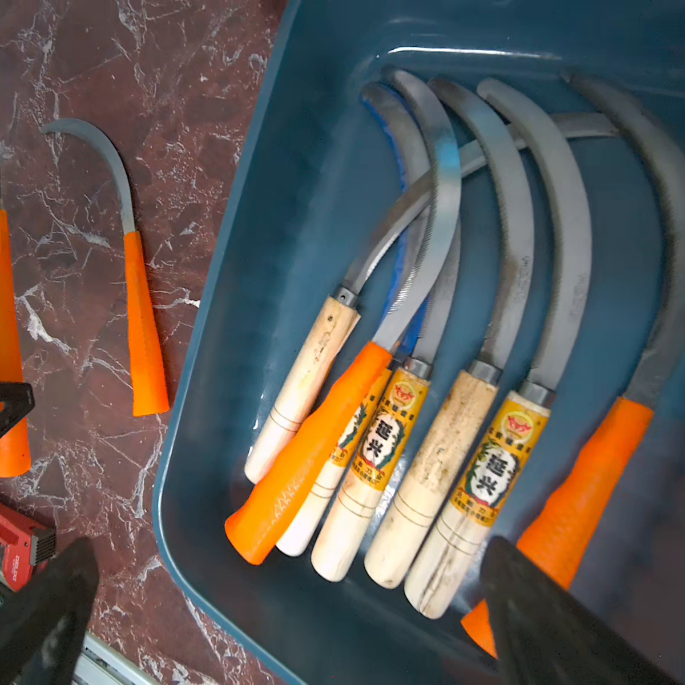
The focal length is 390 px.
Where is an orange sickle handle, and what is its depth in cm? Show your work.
Position in the image: (256, 526)
Endpoints: (237, 550), (389, 354)
Size in the image = √((389 − 237)² + (550 − 354)²) = 248 px
True size ≈ 14.4 cm
Depth = focal length × true size / size in the image = 390 × 14.4 / 248 = 22.6 cm
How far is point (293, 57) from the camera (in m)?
0.20
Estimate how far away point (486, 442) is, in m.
0.21
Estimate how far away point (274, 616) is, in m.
0.23
